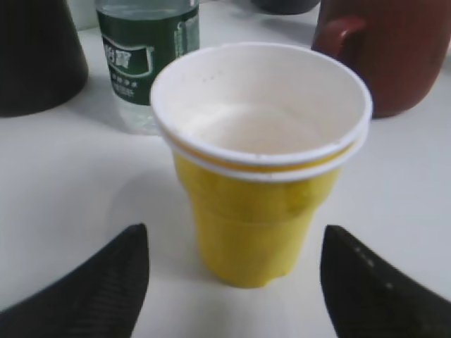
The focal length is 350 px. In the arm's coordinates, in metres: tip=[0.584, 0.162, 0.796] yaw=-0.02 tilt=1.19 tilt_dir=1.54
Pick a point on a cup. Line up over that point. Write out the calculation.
Cup: pixel (232, 240)
Going straight down, the gripper lands at: (233, 259)
Offset right in the image ≈ -0.001 m
Offset up in the image ≈ 0.006 m
Image right, in the arm's axes = (cos(yaw), sin(yaw)) = (cos(-0.02), sin(-0.02)) = (1.000, -0.020)
Image up, in the arm's axes = (-sin(yaw), cos(yaw)) = (0.020, 1.000)
Move = offset right · image right + offset up · image up = -0.001 · (1.000, -0.020) + 0.006 · (0.020, 1.000) = (-0.001, 0.006) m
Goal = tip + move = (0.584, 0.162) + (-0.001, 0.006) = (0.583, 0.168) m
Distance to move = √((-0.001)² + 0.006²) = 0.006 m
Already lined up (within 0.02 m)? 0.006 < 0.02, so yes
